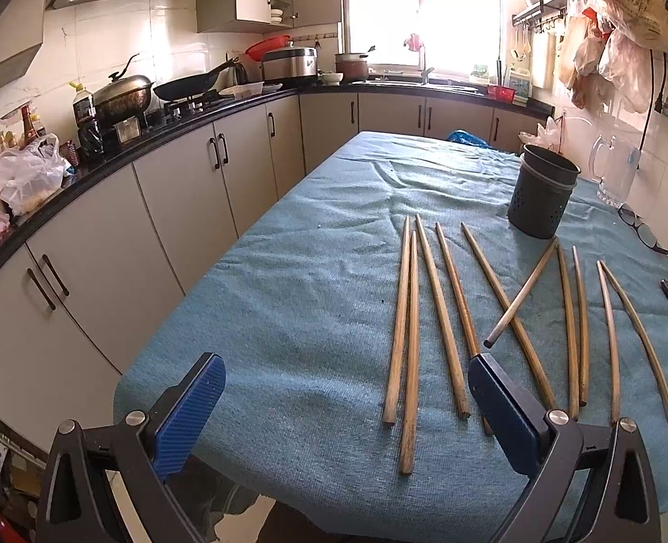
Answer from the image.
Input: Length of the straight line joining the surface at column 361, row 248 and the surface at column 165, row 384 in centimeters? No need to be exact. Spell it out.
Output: Twenty-two centimetres
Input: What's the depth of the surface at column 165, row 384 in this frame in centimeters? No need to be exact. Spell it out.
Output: Seventeen centimetres
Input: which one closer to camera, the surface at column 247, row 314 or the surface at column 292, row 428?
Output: The surface at column 292, row 428
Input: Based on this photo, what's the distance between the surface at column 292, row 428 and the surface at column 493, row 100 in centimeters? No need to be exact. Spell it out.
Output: One hundred sixty-one centimetres
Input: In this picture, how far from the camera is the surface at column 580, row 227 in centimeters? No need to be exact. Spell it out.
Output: Thirty-two centimetres
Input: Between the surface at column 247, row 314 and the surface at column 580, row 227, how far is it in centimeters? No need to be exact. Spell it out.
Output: Forty-six centimetres
